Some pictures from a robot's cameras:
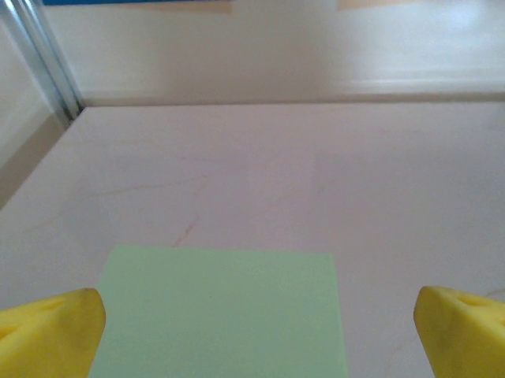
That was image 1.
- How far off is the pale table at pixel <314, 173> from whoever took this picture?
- Looks like 34.1 cm.
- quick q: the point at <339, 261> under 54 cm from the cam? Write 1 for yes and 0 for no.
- 1
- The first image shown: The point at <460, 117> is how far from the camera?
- I'd estimate 40.6 cm.
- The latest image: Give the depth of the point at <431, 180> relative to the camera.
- I'd say 32.5 cm.
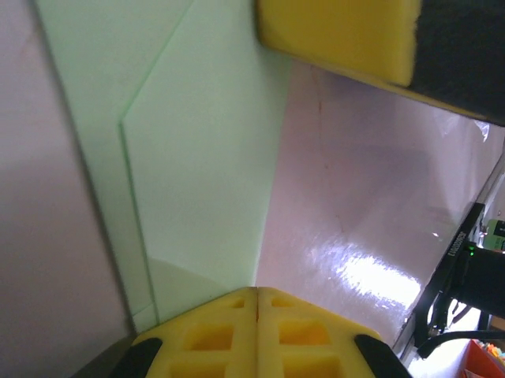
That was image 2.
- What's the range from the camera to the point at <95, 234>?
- It's 6.2 cm away.
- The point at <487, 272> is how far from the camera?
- It's about 29.5 cm away.
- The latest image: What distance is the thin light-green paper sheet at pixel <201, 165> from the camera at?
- That's 7.8 cm.
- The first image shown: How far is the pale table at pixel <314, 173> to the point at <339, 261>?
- Straight line: 11.1 cm.
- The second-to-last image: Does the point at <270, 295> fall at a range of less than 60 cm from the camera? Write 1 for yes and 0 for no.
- 1
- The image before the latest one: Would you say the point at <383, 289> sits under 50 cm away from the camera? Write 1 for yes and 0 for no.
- 1
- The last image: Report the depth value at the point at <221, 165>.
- Approximately 8.2 cm.
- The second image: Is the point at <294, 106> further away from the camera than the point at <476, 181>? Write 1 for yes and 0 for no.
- 0
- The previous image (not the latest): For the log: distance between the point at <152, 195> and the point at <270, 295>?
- roughly 16.6 cm
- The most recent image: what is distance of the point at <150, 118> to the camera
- 6.6 cm from the camera.
